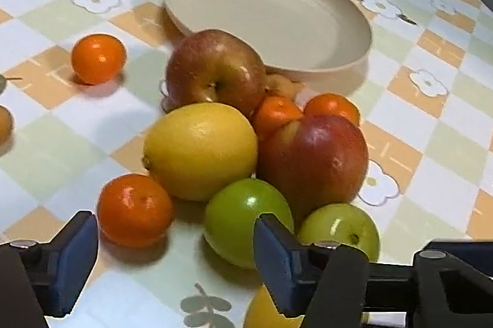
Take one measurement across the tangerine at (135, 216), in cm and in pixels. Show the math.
True span ~ 4.0 cm
Endpoints: (135, 174), (135, 250)
Span in the image = 250 - 174 = 76 px
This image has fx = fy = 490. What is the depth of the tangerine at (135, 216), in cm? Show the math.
Depth = focal length * true span / span in the image = 490 * 4.0 / 76 = 25.8 cm
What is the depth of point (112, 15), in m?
0.42
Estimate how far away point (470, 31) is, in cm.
53.1
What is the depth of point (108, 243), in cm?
25.5
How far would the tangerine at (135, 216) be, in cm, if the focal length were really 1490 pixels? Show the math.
Depth = focal length * true span / span in the image = 1490 * 4.0 / 76 = 78.4 cm
